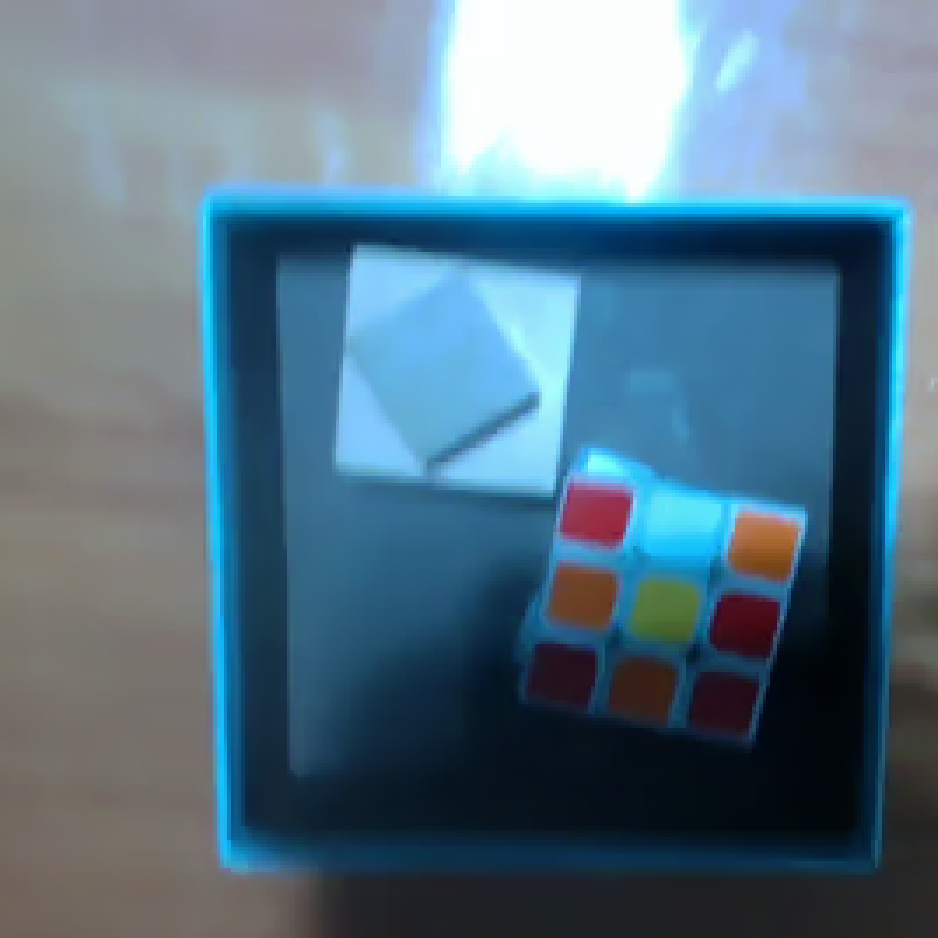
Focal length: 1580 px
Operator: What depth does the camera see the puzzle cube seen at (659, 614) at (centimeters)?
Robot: 35.1 cm
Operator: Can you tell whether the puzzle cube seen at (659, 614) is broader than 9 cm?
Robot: No
